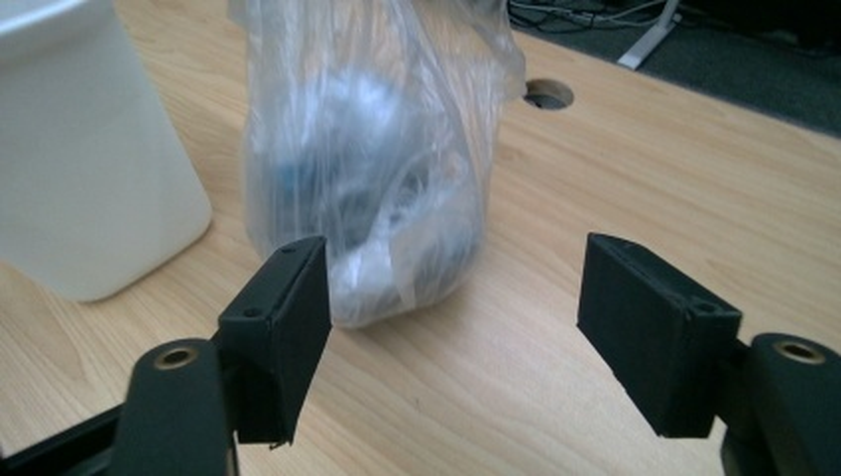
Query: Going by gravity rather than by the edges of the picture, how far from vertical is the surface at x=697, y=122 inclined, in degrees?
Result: approximately 90°
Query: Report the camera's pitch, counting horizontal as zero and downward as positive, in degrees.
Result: approximately 53°
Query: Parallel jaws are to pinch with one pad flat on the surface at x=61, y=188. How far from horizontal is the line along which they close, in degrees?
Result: approximately 4°
